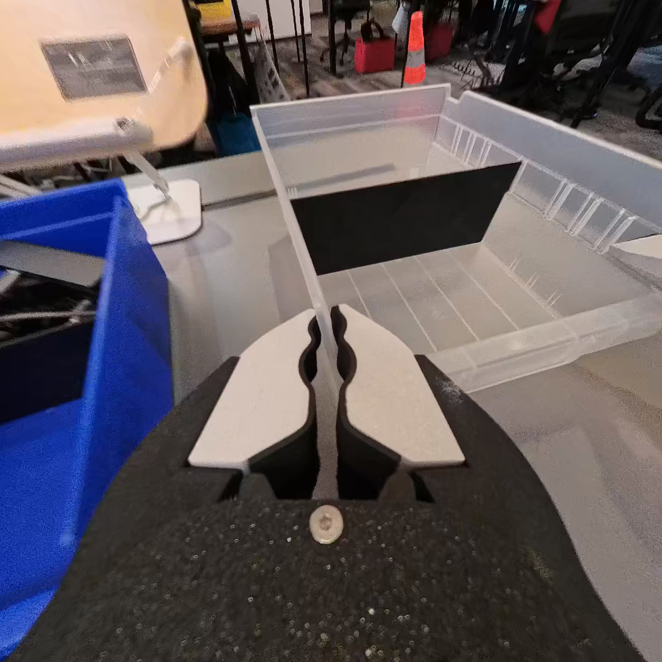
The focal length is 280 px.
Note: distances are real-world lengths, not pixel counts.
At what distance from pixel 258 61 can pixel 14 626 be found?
2.50 metres

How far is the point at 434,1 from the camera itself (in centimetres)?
327.4

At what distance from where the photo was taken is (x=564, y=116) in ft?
7.25

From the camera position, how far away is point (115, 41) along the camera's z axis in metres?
0.24

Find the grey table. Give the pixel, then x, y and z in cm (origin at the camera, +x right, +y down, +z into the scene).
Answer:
(222, 286), at (-12.0, -4.9, 30.6)

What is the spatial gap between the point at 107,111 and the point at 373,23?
179.59 inches

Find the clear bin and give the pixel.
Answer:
[537, 333]

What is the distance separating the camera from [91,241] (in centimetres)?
26.6

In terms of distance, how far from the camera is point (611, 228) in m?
0.18

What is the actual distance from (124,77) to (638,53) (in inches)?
220.47

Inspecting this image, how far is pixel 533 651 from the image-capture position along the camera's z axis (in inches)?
1.44

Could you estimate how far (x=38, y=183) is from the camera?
194.9 centimetres

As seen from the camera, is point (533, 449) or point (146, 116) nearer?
point (533, 449)

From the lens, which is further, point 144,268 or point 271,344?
point 144,268

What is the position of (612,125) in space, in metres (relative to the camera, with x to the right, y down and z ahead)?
(2.130, -1.558, 2.104)

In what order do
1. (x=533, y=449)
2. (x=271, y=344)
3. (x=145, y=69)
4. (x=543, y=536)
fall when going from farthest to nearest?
(x=145, y=69) > (x=533, y=449) > (x=271, y=344) > (x=543, y=536)

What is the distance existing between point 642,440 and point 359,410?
24.3 cm

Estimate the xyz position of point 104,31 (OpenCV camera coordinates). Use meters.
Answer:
(-0.193, -0.255, 0.237)

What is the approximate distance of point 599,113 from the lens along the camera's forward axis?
7.461ft
